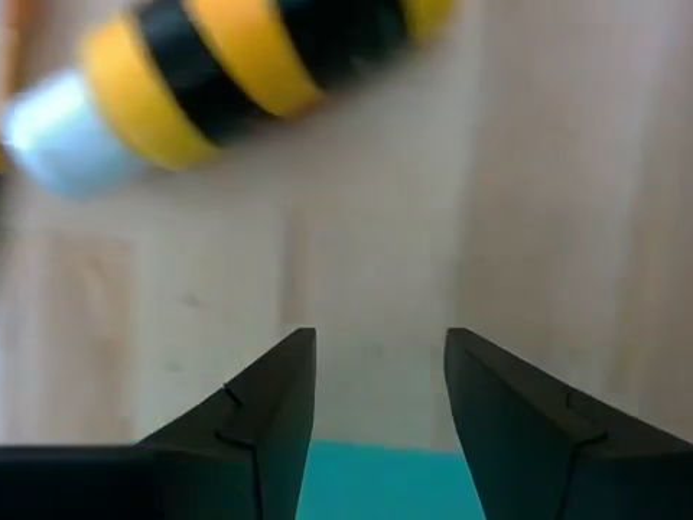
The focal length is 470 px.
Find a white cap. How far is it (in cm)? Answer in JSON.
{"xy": [64, 145], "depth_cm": 10.0}
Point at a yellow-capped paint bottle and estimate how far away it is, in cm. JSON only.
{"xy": [198, 70], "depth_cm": 9.0}
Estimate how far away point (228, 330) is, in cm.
13.4
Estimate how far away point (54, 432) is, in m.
0.146
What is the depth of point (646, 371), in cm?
12.5
